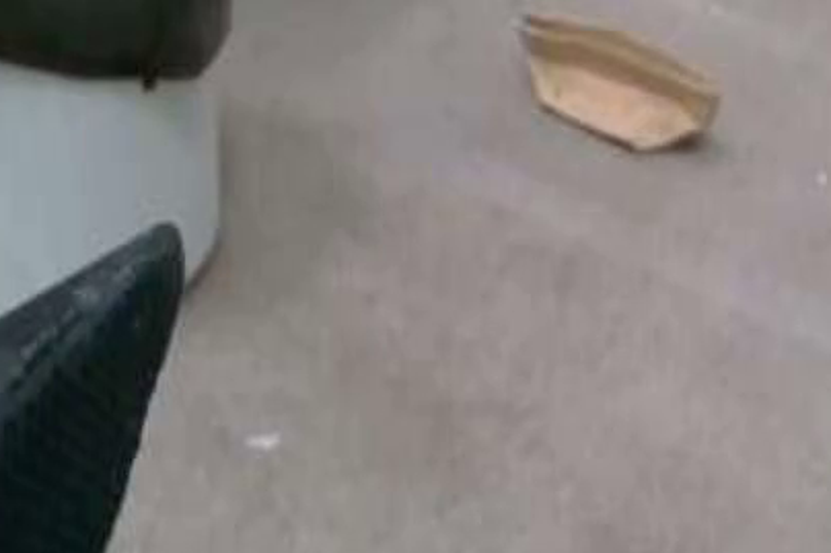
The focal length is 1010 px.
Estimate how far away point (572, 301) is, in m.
0.713
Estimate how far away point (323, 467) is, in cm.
57.2
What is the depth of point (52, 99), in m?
0.563
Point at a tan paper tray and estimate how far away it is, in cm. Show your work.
Position in the image: (616, 85)
Endpoints: (521, 41), (708, 131)
Span in the image = √((708 - 521)² + (131 - 41)²) = 208 px
Actual span ≈ 19.2 cm
Distance = focal length × actual span / span in the image = 1010 × 19.2 / 208 = 93.2 cm
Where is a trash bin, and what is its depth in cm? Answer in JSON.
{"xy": [21, 1], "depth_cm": 53.3}
